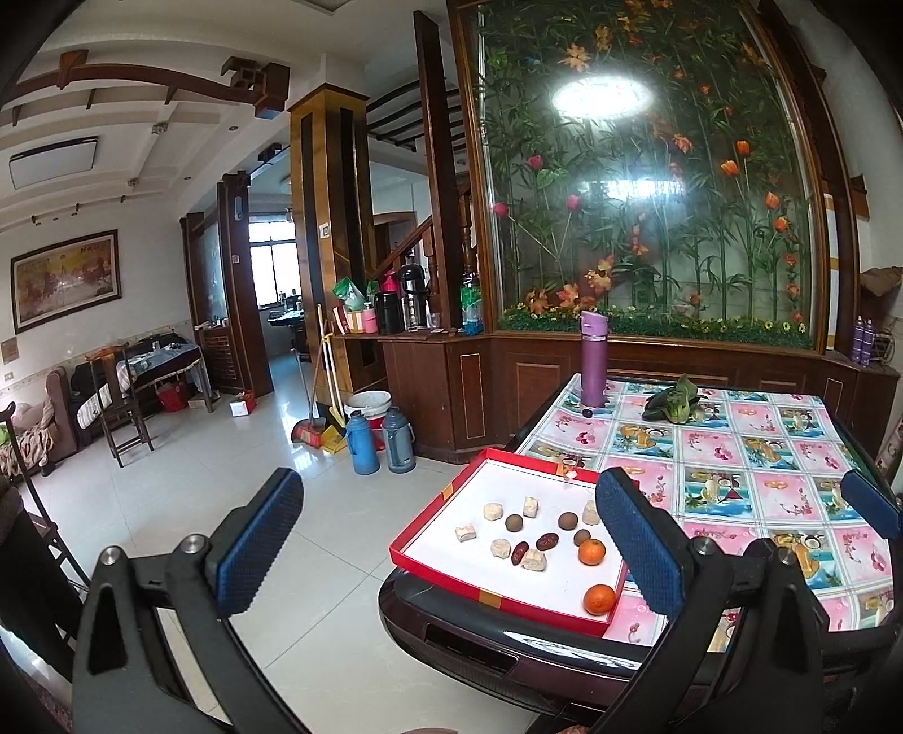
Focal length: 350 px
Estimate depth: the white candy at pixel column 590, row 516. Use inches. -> 16
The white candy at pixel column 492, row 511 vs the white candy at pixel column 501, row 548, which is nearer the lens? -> white candy at pixel column 501, row 548
